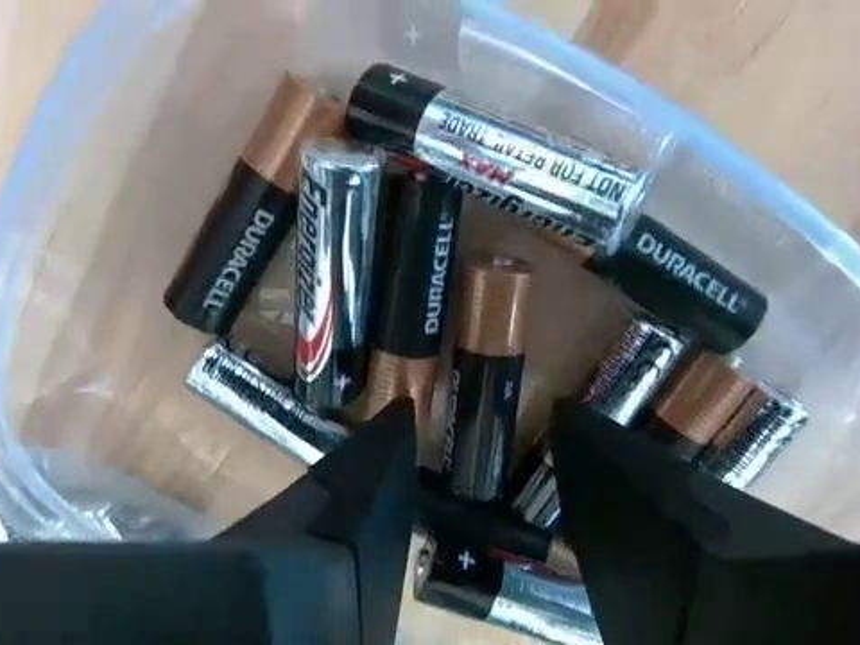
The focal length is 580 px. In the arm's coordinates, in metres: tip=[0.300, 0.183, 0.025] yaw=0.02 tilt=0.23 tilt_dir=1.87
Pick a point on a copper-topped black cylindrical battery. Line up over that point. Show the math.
Copper-topped black cylindrical battery: at (421, 199)
Going straight down, the gripper lands at: (489, 428)
Offset right in the image ~ -0.012 m
Offset up in the image ~ 0.042 m
Image right, in the arm's axes = (cos(yaw), sin(yaw)) = (cos(0.02), sin(0.02)) = (1.000, 0.020)
Image up, in the arm's axes = (-sin(yaw), cos(yaw)) = (-0.020, 1.000)
Move = offset right * image right + offset up * image up = -0.012 * (1.000, 0.020) + 0.042 * (-0.020, 1.000) = (-0.013, 0.042) m
Target = tip + move = (0.300, 0.183) + (-0.013, 0.042) = (0.287, 0.225) m
Distance to move = sqrt((-0.013)**2 + 0.042**2) = 0.044 m
Already lined up (within 0.02 m)? 0.044 >= 0.02, so no
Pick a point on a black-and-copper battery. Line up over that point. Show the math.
Black-and-copper battery: at (497, 276)
Going straight down, the gripper lands at: (489, 428)
Offset right in the image ~ 0.001 m
Offset up in the image ~ 0.029 m
Image right, in the arm's axes = (cos(yaw), sin(yaw)) = (cos(0.02), sin(0.02)) = (1.000, 0.020)
Image up, in the arm's axes = (-sin(yaw), cos(yaw)) = (-0.020, 1.000)
Move = offset right * image right + offset up * image up = 0.001 * (1.000, 0.020) + 0.029 * (-0.020, 1.000) = (0.000, 0.029) m
Target = tip + move = (0.300, 0.183) + (0.000, 0.029) = (0.300, 0.212) m
Distance to move = sqrt(0.000**2 + 0.029**2) = 0.029 m
Already lined up (within 0.02 m)? 0.029 >= 0.02, so no
